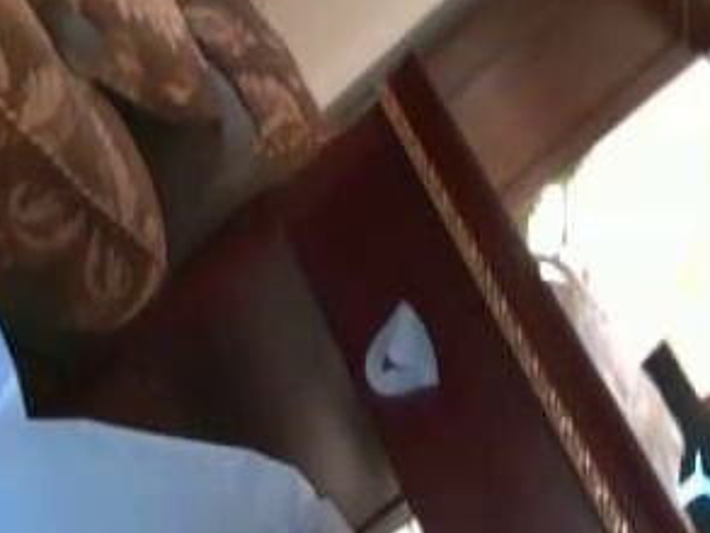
Tell me how far into the scene the spot at (270, 42) sits, measured from the camera. [meters] Tell me briefly.
1.55 m, roughly.
Quick one: depth of the spot at (117, 83), in meters? Tell me briefly.
Roughly 1.19 m from the viewpoint.
Are the camera and the spot at (483, 54) separated by more than 4.3 m? (Y/N)
N
Please compute the straight-line distance between the spot at (66, 311) and the spot at (236, 44). [meters] Tell me briefly.
Best guess: 0.55 m.
Would you say the spot at (236, 44) is behind the spot at (66, 311), depth-wise, from the camera's view? (Y/N)
Y
How far does the camera sit from the spot at (660, 323), in meters? Tell me briefly.
Somewhere near 3.13 m.
What's the length of the vector from the spot at (461, 86) to the spot at (483, 54), in meters? Tell me briefly.
Estimated: 0.10 m.
what is distance of the spot at (461, 86) to the camera
[meters] Tell me briefly.
Approximately 2.77 m.
